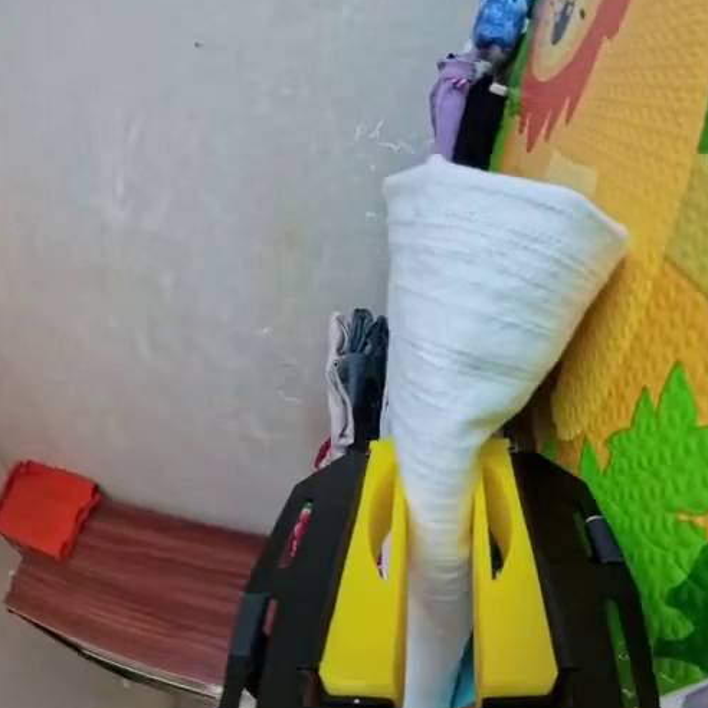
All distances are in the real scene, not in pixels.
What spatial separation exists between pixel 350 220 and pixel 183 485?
1649 millimetres

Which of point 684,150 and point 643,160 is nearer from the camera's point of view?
point 684,150

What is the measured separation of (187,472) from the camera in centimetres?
201.2

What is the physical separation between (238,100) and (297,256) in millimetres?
533

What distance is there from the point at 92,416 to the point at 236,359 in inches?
40.01

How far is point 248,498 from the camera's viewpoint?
6.690 ft

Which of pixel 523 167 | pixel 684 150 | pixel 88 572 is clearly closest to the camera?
pixel 684 150

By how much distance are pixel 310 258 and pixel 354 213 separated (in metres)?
0.21

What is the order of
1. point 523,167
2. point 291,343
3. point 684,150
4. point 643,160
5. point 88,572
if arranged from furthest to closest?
point 88,572, point 291,343, point 523,167, point 643,160, point 684,150

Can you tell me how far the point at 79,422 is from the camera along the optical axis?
6.479 ft

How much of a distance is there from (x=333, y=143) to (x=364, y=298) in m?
0.50

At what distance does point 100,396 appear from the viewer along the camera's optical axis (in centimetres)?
183.4

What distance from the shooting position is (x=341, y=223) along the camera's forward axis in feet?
4.14

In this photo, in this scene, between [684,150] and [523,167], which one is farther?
[523,167]

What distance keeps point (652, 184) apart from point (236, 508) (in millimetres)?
2309

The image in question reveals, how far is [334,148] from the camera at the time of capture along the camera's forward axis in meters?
1.15

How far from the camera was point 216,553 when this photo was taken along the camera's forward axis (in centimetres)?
201.7

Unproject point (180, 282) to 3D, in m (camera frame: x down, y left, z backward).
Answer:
(-0.275, 0.639, -1.457)

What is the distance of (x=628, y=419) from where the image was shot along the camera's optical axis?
12.1 centimetres

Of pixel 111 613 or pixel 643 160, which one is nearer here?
pixel 643 160

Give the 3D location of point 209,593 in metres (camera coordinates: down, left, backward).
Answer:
(1.175, 0.806, -1.812)

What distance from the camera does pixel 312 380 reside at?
1.58 m

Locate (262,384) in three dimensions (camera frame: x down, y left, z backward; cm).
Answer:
(11.5, 36.9, -163.2)
